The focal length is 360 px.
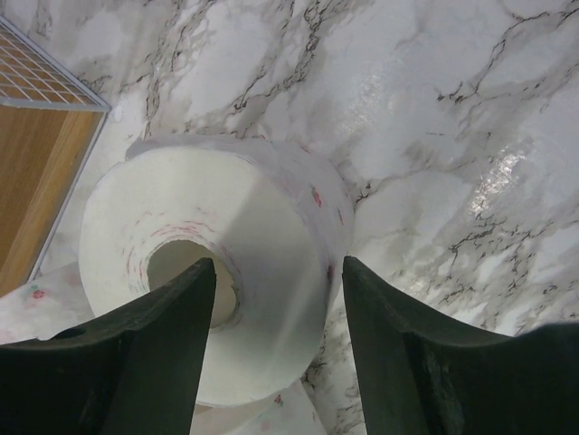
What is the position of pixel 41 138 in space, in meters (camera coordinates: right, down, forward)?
(-0.194, -0.063, 0.272)

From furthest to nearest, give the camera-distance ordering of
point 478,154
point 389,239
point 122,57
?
point 122,57, point 389,239, point 478,154

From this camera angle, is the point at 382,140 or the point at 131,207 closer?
the point at 131,207

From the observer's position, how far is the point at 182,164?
0.131 m

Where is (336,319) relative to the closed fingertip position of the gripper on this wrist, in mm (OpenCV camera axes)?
(38, 52, 106)

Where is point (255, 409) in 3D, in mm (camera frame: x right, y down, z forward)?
(-20, 104, 195)

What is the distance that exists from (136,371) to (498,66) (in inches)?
8.83

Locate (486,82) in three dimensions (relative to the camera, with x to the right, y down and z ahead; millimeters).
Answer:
(110, -77, 199)

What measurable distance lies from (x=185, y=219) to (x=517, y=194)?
188mm

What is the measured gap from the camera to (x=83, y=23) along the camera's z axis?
0.836ft

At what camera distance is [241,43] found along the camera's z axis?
23.0cm

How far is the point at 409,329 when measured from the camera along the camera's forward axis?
74mm

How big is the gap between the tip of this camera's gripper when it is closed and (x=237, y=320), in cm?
2.7

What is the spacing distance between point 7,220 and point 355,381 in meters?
0.316

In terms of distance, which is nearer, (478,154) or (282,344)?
(282,344)

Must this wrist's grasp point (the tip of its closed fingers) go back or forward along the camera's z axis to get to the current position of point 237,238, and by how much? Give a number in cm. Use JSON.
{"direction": "back", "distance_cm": 1.8}

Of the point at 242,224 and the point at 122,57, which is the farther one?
the point at 122,57

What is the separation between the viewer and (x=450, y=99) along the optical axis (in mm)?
205

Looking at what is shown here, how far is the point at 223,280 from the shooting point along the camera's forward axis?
140 mm

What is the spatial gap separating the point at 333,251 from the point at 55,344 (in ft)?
0.330

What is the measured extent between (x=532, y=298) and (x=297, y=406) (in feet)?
0.522

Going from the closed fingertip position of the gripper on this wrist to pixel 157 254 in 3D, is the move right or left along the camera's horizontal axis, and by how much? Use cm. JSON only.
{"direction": "left", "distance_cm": 4.9}

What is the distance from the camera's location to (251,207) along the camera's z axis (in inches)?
5.01

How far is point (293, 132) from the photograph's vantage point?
0.233m

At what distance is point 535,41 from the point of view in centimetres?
18.9

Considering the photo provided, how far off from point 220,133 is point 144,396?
0.643 feet

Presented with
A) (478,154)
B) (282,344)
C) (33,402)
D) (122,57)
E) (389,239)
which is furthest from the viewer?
(122,57)
